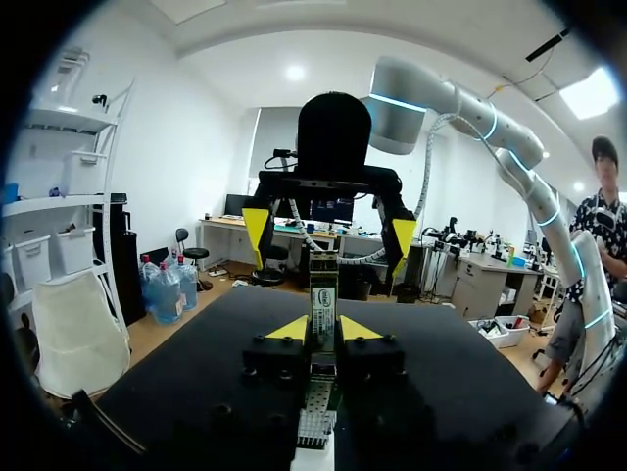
<question>Estimate the distance between the camera and the point at [289, 260]. Answer in meters. Leave out the unit.</question>
<answer>2.83</answer>
<question>Please give distance of the point at [335, 214] from the point at [289, 260]. Answer in meters. Leave out the unit.</question>
<answer>0.89</answer>
<question>Find the depth of the point at [335, 214]. Answer in meters. Leave out the unit.</question>
<answer>2.69</answer>
<question>Which is closer to where the photo was taken from, the point at [473, 266] or the point at [205, 285]?</question>
<answer>point at [473, 266]</answer>
<question>The point at [329, 381] — depth? Answer in meters. Leave out the unit.</question>
<answer>0.10</answer>
<question>How far off is the point at [208, 220] from whoever took this picture? Answer in meters. Leave out the unit.</question>
<answer>2.42</answer>
<question>Does the gap between the lens and the point at [275, 108] exceed 2 meters?</question>
<answer>Yes</answer>
<question>what is distance between the point at [205, 285] and the point at [275, 108]
Answer in meters. Leave out the unit.</question>
<answer>2.85</answer>
